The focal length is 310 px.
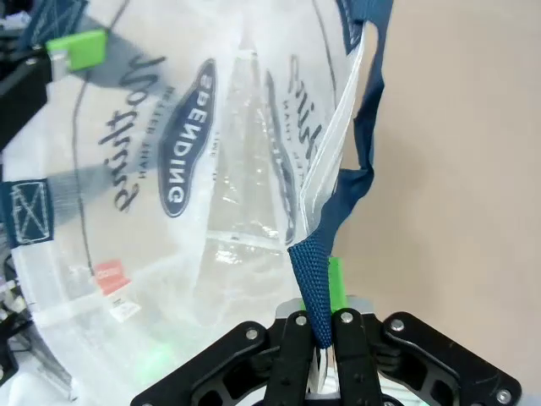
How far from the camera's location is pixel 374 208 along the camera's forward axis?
352mm

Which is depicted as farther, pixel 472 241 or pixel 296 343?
pixel 472 241

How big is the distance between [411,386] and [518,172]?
13.55 inches

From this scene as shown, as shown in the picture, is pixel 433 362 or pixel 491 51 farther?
pixel 491 51

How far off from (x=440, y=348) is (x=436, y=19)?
39.0 cm

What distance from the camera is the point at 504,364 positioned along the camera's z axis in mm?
310

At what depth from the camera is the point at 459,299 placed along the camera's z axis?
32.8 centimetres

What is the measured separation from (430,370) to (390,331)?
0.02 metres

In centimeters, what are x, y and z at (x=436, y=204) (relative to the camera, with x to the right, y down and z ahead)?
(20.2, -1.0, 32.7)

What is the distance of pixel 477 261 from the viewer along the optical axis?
1.038ft

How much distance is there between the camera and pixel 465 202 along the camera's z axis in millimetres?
315

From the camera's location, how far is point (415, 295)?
346mm

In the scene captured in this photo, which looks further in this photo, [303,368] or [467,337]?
[467,337]

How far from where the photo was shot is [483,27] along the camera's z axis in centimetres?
27.1

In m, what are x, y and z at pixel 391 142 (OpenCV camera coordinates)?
(0.148, -0.082, 0.336)

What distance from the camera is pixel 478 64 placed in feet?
0.94

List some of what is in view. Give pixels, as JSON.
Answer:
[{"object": "red label", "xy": [108, 274]}]

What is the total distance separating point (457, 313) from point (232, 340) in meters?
0.36
